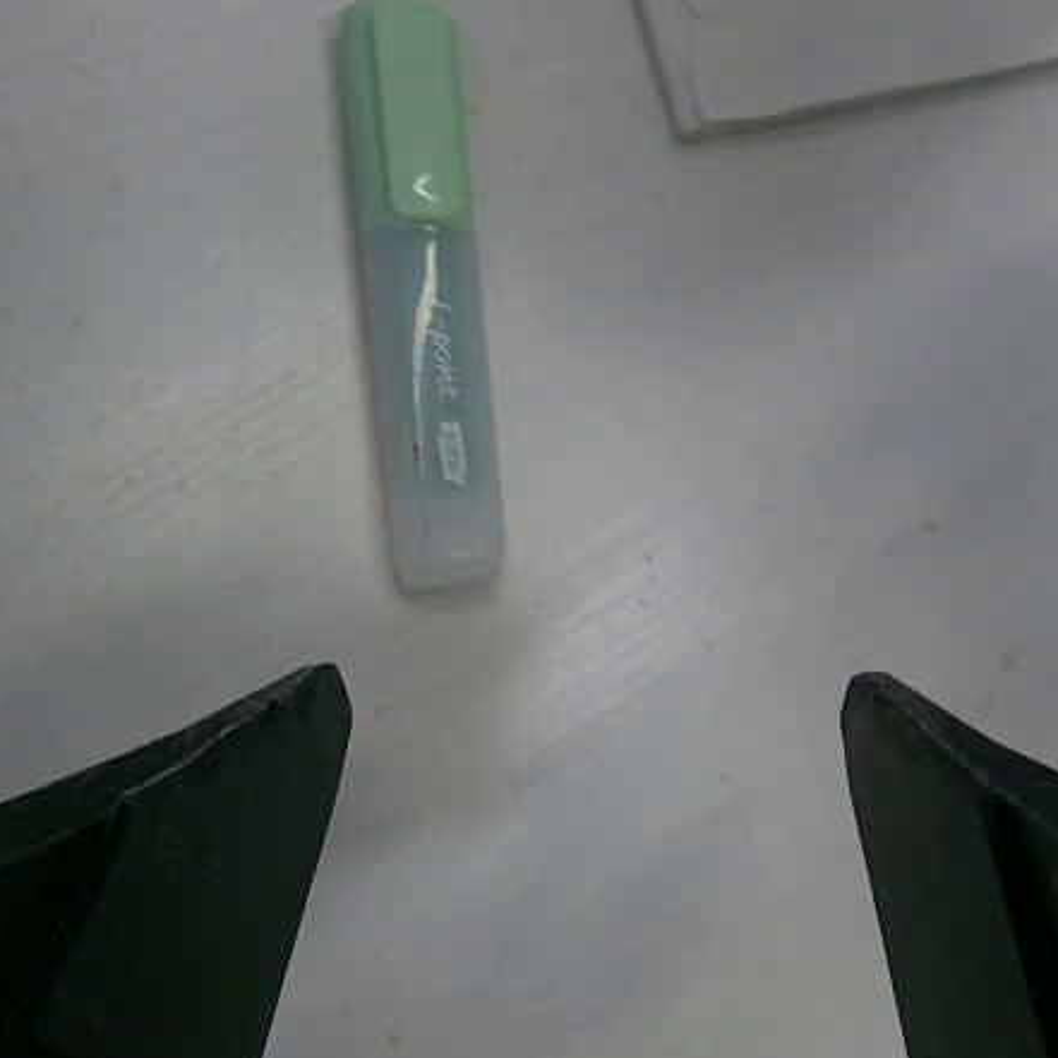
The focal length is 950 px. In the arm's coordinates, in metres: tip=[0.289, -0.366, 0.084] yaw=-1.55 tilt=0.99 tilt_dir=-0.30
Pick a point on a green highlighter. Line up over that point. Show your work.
Green highlighter: pixel (399, 70)
Where the gripper would land: (472, 667)
Error right in the picture ≈ -0.022 m
Error up in the picture ≈ 0.120 m
Picture right, in the arm's axes = (cos(yaw), sin(yaw)) = (cos(-1.55), sin(-1.55)) = (0.021, -1.000)
Picture up, in the arm's axes = (-sin(yaw), cos(yaw)) = (1.000, 0.021)
Move = error right × picture right + error up × picture up = -0.022 × (0.021, -1.000) + 0.120 × (1.000, 0.021) = (0.120, 0.025) m
New position = tip + move = (0.289, -0.366) + (0.120, 0.025) = (0.409, -0.341) m
Distance to move = √(0.120² + 0.025²) = 0.123 m
Lined up already (within 0.02 m)? 0.123 ≥ 0.02, so no
